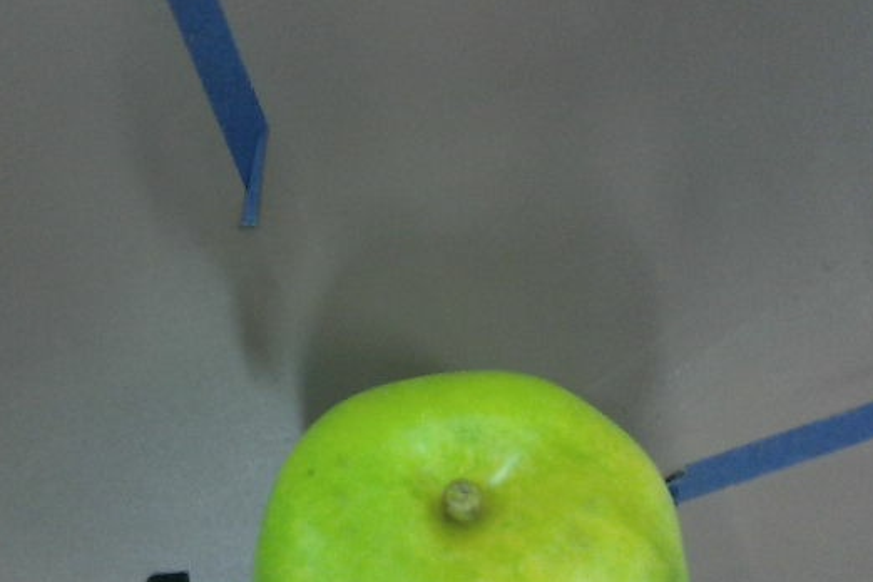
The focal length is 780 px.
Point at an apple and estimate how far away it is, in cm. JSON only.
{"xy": [470, 541], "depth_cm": 13.3}
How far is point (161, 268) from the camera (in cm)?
17.8
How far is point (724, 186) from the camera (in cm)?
17.3
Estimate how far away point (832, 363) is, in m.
0.185
